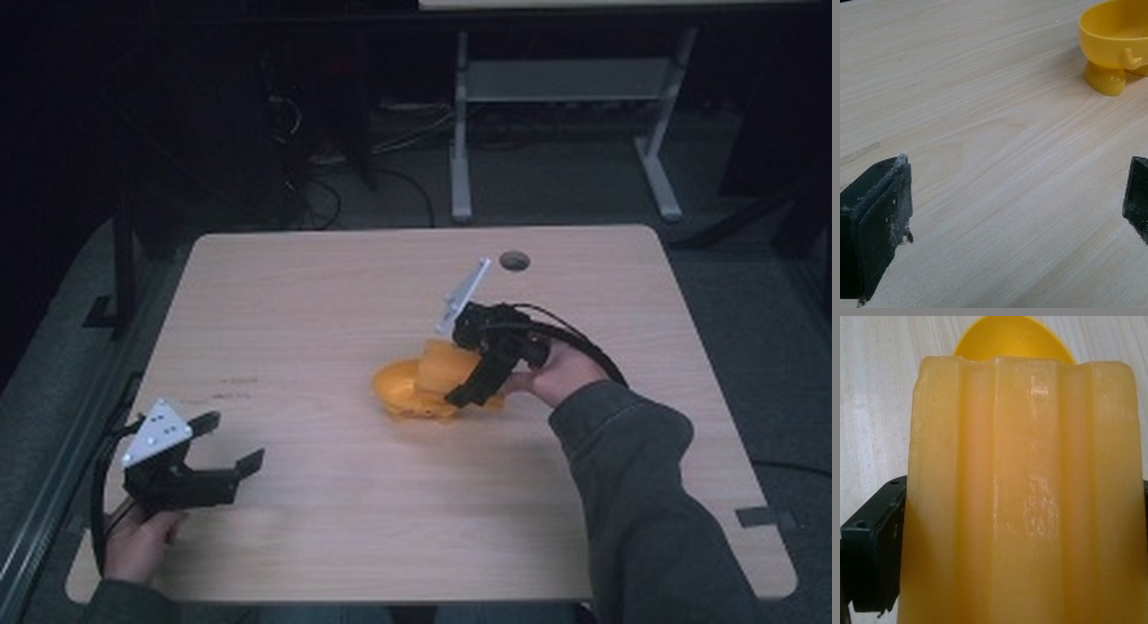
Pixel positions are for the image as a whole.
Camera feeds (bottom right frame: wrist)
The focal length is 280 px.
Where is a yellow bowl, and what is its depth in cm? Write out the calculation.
Location: (1013, 338)
Opposite edges: (960, 336), (1062, 340)
Apparent size = √((1062 − 960)² + (340 − 336)²) = 102 px
Actual size ≈ 5.4 cm
Depth = focal length × actual size / apparent size = 280 × 5.4 / 102 = 14.8 cm
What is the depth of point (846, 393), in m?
0.205
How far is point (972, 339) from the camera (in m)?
0.150
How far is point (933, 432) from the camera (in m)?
0.079
